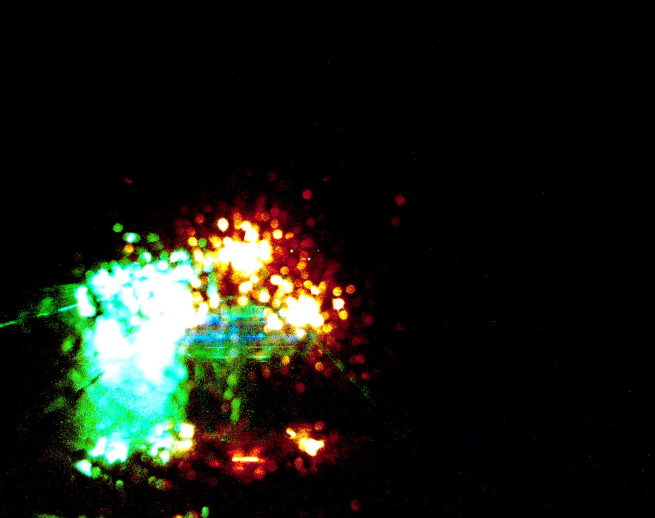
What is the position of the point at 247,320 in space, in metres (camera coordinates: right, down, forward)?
(-0.92, 0.72, 5.26)

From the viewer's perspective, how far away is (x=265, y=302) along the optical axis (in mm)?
5362

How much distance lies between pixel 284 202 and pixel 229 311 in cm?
143

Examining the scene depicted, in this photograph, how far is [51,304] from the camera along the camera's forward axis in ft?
42.9

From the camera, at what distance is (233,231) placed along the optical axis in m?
5.32

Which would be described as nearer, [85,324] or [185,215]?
[185,215]

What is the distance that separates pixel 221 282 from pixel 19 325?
25.7 ft

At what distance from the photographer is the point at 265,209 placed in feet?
17.7

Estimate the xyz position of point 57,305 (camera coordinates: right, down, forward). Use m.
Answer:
(-8.62, 1.48, 13.25)

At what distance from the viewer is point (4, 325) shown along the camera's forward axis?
31.4ft

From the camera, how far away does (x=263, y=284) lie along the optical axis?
5327 mm

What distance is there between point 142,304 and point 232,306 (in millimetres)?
10265

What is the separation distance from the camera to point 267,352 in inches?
209

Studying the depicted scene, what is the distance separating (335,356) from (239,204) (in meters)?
3.27

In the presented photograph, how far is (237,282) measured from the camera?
533 centimetres

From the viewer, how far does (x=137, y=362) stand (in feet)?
21.6

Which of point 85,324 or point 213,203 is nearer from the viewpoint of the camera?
point 213,203

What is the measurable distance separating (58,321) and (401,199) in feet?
64.7

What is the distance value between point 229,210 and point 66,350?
4479mm

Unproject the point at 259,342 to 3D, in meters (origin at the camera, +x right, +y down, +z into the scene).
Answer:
(-0.78, 0.97, 5.27)
